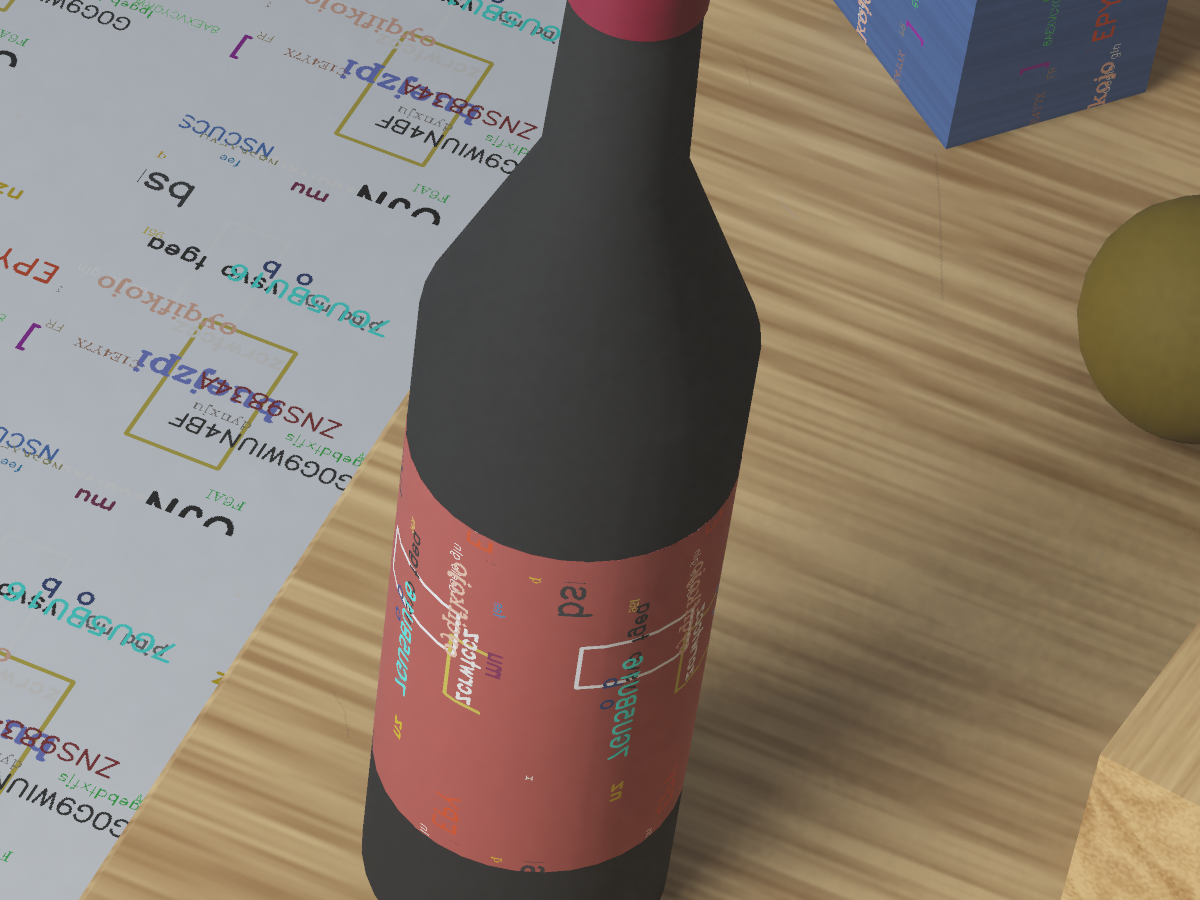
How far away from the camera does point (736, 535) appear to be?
52.56 inches

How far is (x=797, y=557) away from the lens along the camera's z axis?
1332 millimetres

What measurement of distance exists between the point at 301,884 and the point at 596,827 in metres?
0.09

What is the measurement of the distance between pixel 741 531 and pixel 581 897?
15.7 cm

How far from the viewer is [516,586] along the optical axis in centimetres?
112.9

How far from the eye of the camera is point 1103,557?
1.34 meters

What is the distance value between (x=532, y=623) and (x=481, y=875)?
3.64 inches

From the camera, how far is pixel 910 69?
4.757 ft

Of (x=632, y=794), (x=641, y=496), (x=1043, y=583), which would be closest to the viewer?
(x=641, y=496)

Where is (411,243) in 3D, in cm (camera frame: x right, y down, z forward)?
(-8.5, -9.3, 229.8)

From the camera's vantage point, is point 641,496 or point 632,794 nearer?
point 641,496

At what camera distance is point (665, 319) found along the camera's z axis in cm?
108.6

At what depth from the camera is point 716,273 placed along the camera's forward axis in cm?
109.6

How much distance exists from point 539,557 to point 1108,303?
0.894ft

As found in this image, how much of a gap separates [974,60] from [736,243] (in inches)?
3.35

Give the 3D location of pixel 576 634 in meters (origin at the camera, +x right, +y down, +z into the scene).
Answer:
(-0.005, 0.041, 1.138)

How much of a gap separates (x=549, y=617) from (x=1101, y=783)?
0.17 metres

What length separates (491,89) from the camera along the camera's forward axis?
2373mm

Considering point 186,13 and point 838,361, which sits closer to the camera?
point 838,361

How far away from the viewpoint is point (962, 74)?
4.669ft

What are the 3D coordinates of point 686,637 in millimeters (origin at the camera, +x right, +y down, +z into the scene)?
(20, 43, 1160)

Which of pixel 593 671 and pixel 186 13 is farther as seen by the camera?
pixel 186 13

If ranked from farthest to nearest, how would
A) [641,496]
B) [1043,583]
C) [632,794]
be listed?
[1043,583], [632,794], [641,496]
